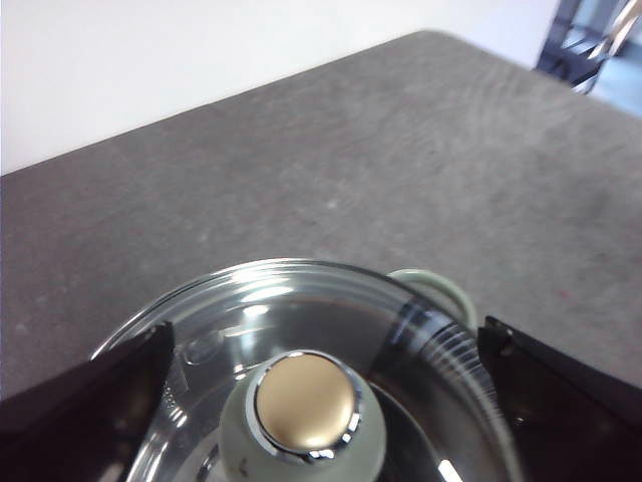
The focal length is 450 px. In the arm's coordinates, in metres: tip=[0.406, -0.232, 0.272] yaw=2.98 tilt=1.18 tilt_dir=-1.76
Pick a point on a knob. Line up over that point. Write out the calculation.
Knob: pixel (306, 407)
Spot straight below the gripper: (321, 427)
Gap right in the picture ≈ -0.006 m
Gap up in the picture ≈ 0.008 m
Picture right, in the arm's axes = (cos(yaw), sin(yaw)) = (cos(2.98), sin(2.98)) = (-0.987, 0.161)
Picture up, in the arm's axes = (-sin(yaw), cos(yaw)) = (-0.161, -0.987)
Move = gap right · picture right + gap up · picture up = -0.006 · (-0.987, 0.161) + 0.008 · (-0.161, -0.987) = (0.005, -0.009) m
Target = tip + move = (0.406, -0.232) + (0.005, -0.009) = (0.411, -0.241) m
Length of the move = √(0.005² + (-0.009)²) = 0.010 m
Lined up before moving (within 0.02 m)? 0.010 < 0.02, so yes
